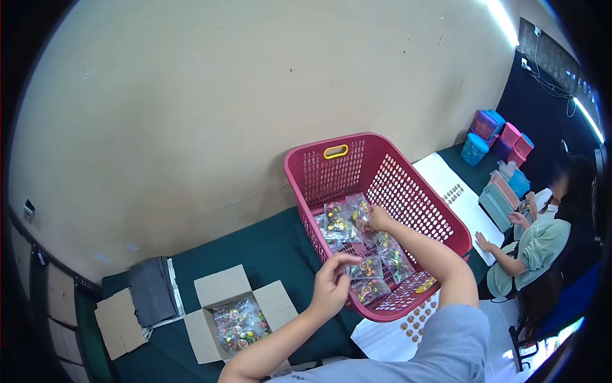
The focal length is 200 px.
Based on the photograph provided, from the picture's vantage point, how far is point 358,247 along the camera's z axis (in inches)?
28.77

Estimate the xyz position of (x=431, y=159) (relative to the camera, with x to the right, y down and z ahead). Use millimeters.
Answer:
(828, -239, 1124)

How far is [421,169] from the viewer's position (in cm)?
107.5

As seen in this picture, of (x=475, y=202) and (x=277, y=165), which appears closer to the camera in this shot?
(x=277, y=165)

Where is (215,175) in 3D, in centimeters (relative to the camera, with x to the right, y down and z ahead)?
(-31.3, -6.4, 60.0)

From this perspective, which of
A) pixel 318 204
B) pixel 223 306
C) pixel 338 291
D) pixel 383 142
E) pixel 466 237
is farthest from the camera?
pixel 318 204

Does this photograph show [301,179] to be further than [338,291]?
Yes

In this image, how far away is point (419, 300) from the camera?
1.062 ft

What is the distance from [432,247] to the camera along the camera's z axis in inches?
14.18

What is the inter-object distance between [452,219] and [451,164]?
0.902 m

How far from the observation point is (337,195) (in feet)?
2.800

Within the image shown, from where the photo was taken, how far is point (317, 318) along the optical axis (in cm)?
28.9

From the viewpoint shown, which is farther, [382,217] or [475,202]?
[475,202]

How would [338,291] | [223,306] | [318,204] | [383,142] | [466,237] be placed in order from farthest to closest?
1. [318,204]
2. [383,142]
3. [223,306]
4. [466,237]
5. [338,291]

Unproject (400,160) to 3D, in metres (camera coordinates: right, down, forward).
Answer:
(0.334, -0.123, 0.658)

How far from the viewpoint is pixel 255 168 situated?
0.658m

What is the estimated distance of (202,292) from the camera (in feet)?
1.725

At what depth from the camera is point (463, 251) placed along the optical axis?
41.9 centimetres

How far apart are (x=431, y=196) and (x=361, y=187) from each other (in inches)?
14.13

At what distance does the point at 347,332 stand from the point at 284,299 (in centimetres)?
25.4

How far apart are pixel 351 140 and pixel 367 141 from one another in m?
0.073

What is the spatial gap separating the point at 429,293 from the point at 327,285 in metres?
0.251

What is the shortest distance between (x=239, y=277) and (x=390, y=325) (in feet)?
1.817
